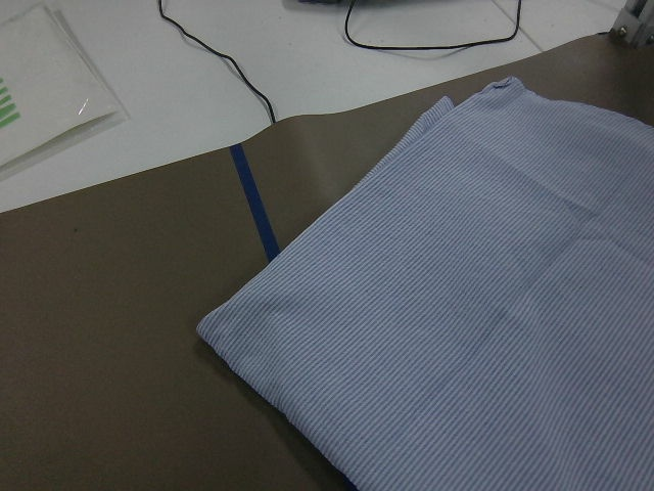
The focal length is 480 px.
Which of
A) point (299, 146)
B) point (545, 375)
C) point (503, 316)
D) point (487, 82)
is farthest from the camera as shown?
point (487, 82)

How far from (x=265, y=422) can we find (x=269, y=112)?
0.389 meters

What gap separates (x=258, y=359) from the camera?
0.955 feet

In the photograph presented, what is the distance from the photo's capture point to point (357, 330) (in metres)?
0.301

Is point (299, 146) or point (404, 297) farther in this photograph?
point (299, 146)

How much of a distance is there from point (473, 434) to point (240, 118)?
431 millimetres

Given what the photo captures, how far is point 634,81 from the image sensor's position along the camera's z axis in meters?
0.410

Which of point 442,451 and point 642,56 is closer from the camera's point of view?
point 442,451

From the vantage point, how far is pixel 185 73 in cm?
60.5

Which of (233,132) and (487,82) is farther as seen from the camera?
(233,132)

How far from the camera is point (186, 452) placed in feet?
0.890

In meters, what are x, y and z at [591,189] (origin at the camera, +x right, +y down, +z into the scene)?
(0.196, -0.044, 0.353)

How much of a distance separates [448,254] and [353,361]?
0.103 meters

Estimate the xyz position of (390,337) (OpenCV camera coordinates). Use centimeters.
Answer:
(4.0, 5.6, 30.1)

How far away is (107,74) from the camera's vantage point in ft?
1.999

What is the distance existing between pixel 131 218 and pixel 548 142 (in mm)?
331

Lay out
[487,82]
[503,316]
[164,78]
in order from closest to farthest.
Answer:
1. [503,316]
2. [487,82]
3. [164,78]

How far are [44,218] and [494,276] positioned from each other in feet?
1.093

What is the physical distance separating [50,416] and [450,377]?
24.1 cm

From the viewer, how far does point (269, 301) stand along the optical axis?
30.0 centimetres

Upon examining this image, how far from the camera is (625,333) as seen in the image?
0.962ft

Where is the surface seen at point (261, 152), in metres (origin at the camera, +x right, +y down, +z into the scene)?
(-0.054, -0.077, 0.386)

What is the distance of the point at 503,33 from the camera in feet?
2.031
